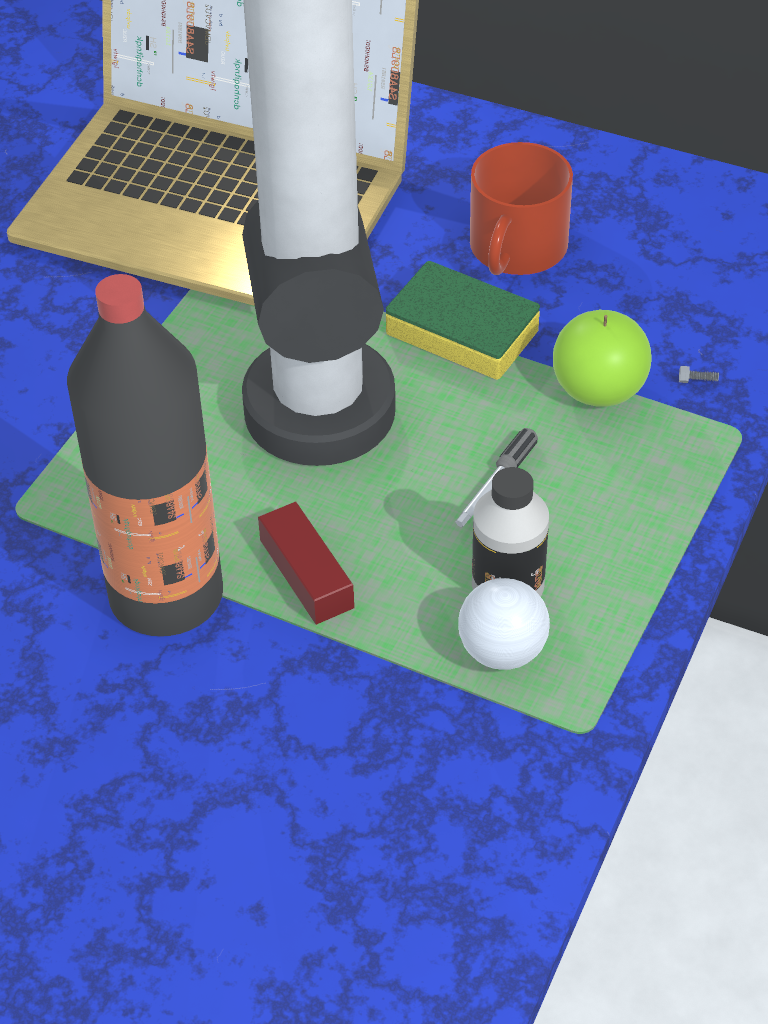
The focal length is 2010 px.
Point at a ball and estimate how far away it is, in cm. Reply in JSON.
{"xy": [503, 623], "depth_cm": 143.6}
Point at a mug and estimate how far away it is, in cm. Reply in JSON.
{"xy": [520, 227], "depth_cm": 172.8}
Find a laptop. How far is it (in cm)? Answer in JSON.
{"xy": [195, 143], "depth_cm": 187.3}
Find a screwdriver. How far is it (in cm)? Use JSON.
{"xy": [504, 460], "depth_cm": 159.9}
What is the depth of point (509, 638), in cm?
143.7
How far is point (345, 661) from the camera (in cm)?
149.4
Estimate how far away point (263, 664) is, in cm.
149.3
